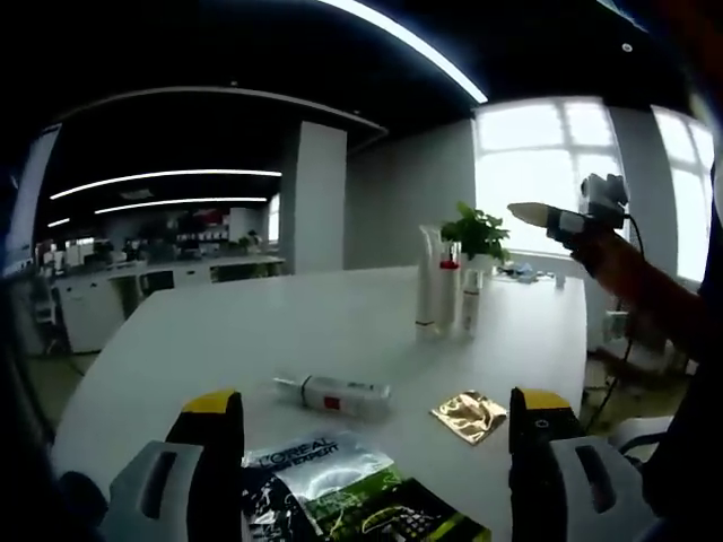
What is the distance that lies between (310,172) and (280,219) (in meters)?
0.771

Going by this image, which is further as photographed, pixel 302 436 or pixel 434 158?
pixel 434 158

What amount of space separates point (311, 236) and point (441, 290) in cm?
268.1

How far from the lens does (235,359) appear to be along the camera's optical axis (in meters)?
0.288

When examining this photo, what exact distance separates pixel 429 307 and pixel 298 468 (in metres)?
0.298

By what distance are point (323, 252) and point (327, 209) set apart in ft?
1.830

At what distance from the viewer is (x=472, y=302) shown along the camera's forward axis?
1.241 feet

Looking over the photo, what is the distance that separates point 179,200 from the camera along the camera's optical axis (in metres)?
3.559

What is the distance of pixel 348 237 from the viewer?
4.036 meters

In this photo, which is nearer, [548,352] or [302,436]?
[302,436]

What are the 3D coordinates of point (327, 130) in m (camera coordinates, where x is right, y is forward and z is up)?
(-0.622, 2.700, 2.077)

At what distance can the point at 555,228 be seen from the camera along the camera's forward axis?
0.687ft

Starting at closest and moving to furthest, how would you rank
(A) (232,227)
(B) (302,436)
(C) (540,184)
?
(B) (302,436) → (C) (540,184) → (A) (232,227)

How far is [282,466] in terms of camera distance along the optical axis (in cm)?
12.9

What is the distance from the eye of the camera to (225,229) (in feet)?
13.688

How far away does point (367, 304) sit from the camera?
2.043ft

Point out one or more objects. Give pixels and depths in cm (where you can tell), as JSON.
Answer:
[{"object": "red label", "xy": [331, 402], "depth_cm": 20.3}, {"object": "potted plant", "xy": [479, 232], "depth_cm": 100.1}, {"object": "slim white bottle", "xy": [469, 305], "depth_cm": 38.1}, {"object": "red collar", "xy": [450, 264], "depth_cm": 40.0}, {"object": "gold sachet", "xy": [468, 413], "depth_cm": 19.7}, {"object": "dark green packet", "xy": [338, 497]}]

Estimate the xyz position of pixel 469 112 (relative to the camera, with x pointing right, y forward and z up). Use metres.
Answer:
(1.156, 2.155, 2.071)
